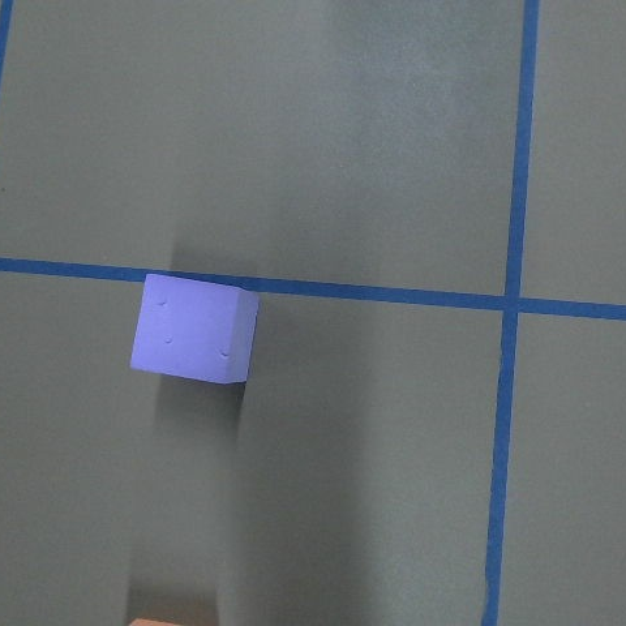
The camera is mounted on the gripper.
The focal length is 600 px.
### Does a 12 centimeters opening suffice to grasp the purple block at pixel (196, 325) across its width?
yes

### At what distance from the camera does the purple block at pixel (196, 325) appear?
It's about 0.372 meters away.

